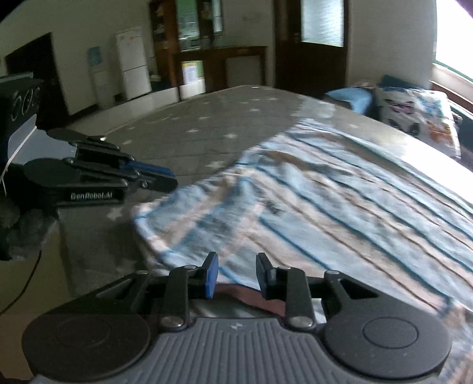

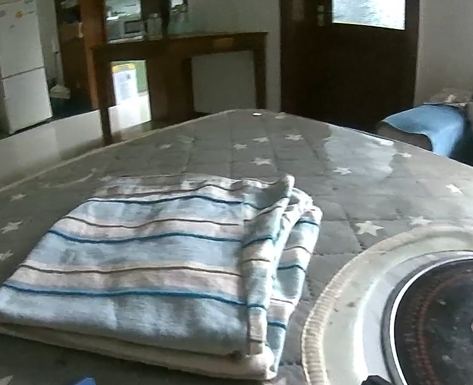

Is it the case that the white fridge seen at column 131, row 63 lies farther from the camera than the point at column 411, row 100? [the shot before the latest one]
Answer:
yes
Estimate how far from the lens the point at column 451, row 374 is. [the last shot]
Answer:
The point at column 451, row 374 has a depth from the camera of 20.4 cm.
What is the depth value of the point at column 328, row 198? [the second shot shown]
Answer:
Measured from the camera, the point at column 328, row 198 is 41.6 cm away.
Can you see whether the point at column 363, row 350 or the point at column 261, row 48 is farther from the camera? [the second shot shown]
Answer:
Comparing the point at column 261, row 48 and the point at column 363, row 350, the more distant object is the point at column 261, row 48.
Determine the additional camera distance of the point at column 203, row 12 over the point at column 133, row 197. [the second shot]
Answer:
With the point at column 133, row 197 set to zero depth, the point at column 203, row 12 sits at 232.5 cm.
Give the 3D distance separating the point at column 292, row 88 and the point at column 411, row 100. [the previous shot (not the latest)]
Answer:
Straight-line distance, the point at column 292, row 88 to the point at column 411, row 100: 149.7 cm.
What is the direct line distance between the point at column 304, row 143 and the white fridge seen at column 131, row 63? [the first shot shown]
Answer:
A string stretched from the point at column 304, row 143 to the white fridge seen at column 131, row 63 would measure 424.8 cm.
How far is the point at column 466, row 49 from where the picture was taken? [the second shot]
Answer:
The camera sees the point at column 466, row 49 at a depth of 164.5 cm.
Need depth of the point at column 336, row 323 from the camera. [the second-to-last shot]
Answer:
Along the camera's viewing axis, the point at column 336, row 323 is 5.2 cm out.
